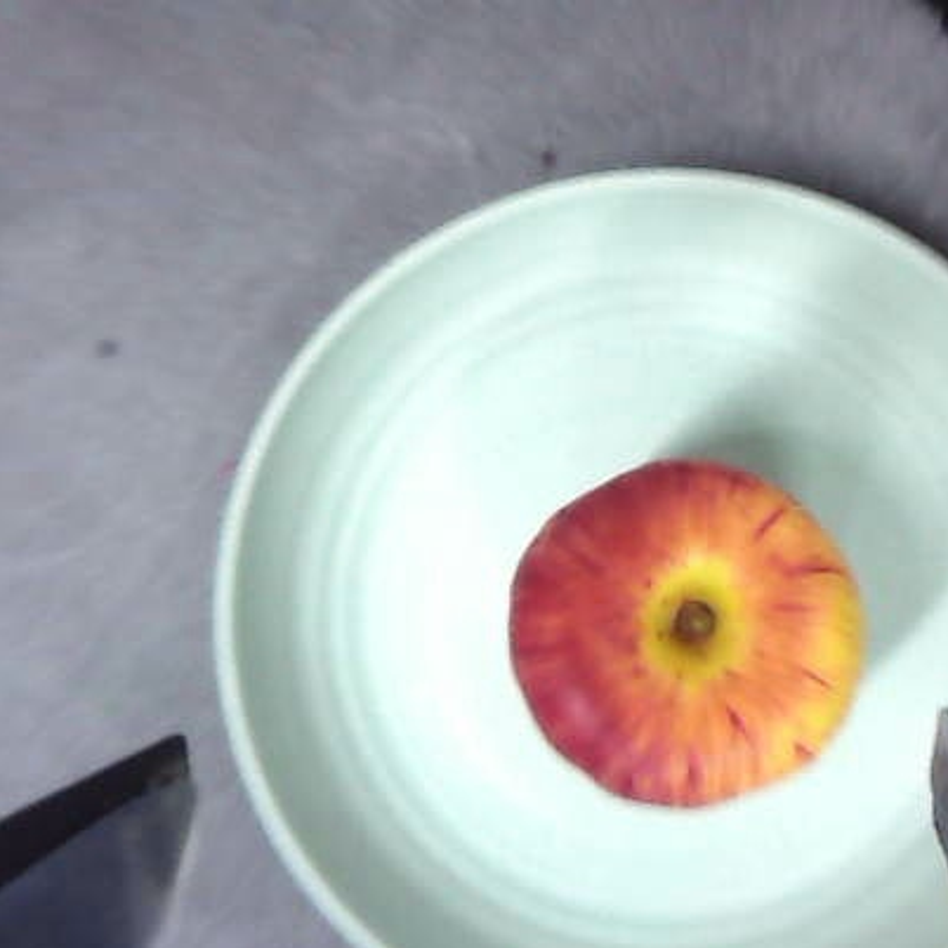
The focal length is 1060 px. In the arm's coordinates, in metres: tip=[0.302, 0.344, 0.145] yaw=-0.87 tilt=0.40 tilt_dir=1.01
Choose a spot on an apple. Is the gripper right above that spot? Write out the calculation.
Apple: pixel (689, 630)
Going straight down, the gripper lands at: (612, 709)
Error right in the image ≈ 0.014 m
Error up in the image ≈ 0.015 m
Image right, in the arm's axes = (cos(yaw), sin(yaw)) = (cos(-0.87), sin(-0.87)) = (0.645, -0.764)
Image up, in the arm's axes = (-sin(yaw), cos(yaw)) = (0.764, 0.645)
Move = error right × image right + error up × image up = 0.014 × (0.645, -0.764) + 0.015 × (0.764, 0.645) = (0.020, -0.001) m
Target = tip + move = (0.302, 0.344) + (0.020, -0.001) = (0.322, 0.343) m
Length of the move = √(0.020² + (-0.001)²) = 0.02002 m
Lined up (within 0.02 m)? 0.02002 ≥ 0.02, so no
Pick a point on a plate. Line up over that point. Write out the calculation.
Plate: pixel (413, 449)
Going straight down, the gripper lands at: (612, 709)
Error right in the image ≈ -0.054 m
Error up in the image ≈ 0.054 m
Image right, in the arm's axes = (cos(yaw), sin(yaw)) = (cos(-0.87), sin(-0.87)) = (0.645, -0.764)
Image up, in the arm's axes = (-sin(yaw), cos(yaw)) = (0.764, 0.645)
Move = error right × image right + error up × image up = -0.054 × (0.645, -0.764) + 0.054 × (0.764, 0.645) = (0.006, 0.076) m
Target = tip + move = (0.302, 0.344) + (0.006, 0.076) = (0.308, 0.420) m
Length of the move = √(0.006² + 0.076²) = 0.076 m
Already lined up (within 0.02 m)? 0.076 ≥ 0.02, so no
